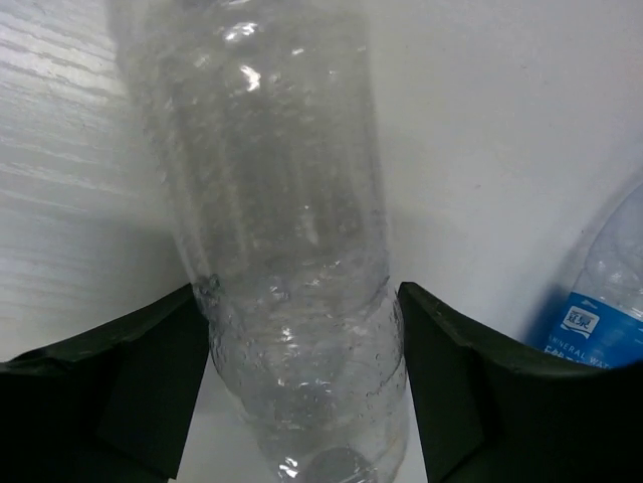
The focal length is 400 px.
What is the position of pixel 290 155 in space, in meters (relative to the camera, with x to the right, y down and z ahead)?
(-0.011, -0.033, 0.145)

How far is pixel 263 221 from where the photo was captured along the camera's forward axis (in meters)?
0.148

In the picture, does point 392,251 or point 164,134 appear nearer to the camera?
point 164,134

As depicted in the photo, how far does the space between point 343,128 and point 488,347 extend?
0.099 metres

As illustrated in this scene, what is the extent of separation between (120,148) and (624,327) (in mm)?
220

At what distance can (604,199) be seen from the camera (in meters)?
0.212

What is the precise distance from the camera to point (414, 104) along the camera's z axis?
0.526ft

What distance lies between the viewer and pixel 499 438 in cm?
6.6

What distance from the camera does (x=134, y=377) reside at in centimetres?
8.8

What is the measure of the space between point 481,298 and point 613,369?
169 mm

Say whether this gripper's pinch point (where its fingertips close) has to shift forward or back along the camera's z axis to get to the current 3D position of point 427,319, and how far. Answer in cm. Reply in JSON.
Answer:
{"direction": "back", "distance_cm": 4.0}

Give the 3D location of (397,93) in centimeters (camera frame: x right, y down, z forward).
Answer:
(3.0, -6.0, 15.6)

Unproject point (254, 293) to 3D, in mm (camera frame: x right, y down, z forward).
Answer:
(-26, 19, 156)

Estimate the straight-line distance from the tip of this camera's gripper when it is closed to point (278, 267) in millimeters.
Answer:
15

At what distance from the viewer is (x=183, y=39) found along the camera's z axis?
126 millimetres

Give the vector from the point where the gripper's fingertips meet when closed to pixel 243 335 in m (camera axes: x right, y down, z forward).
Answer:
(-0.025, 0.019, 0.008)

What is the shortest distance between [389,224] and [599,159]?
0.125 meters

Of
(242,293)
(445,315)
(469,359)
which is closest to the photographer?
(469,359)

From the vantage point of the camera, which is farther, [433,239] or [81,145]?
[433,239]

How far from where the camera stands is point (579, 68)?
0.183 m

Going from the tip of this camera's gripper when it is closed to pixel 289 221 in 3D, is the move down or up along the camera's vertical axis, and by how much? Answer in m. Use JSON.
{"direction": "up", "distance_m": 0.026}

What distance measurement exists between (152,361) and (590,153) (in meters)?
0.220

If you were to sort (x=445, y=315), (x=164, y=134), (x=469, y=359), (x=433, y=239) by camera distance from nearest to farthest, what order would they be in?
(x=469, y=359) < (x=445, y=315) < (x=164, y=134) < (x=433, y=239)

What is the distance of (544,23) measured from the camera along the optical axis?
0.559ft

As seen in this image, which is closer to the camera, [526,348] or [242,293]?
[526,348]

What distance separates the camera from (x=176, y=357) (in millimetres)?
112

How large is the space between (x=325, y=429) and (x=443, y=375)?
9.9 centimetres
